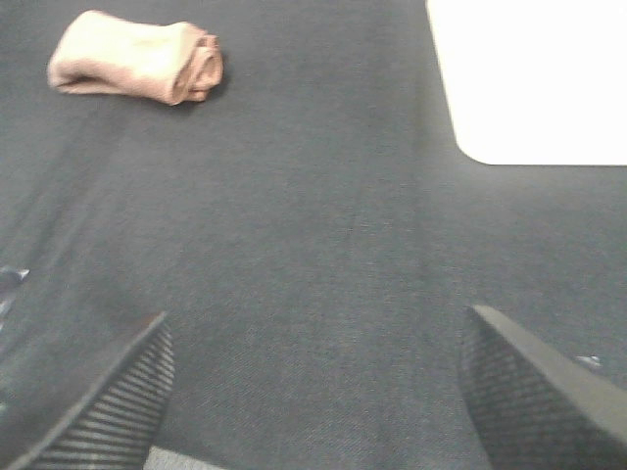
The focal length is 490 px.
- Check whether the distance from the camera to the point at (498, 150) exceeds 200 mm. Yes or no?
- Yes
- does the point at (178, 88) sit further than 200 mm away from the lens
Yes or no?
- Yes
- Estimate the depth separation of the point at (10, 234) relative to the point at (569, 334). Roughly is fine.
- About 58 mm
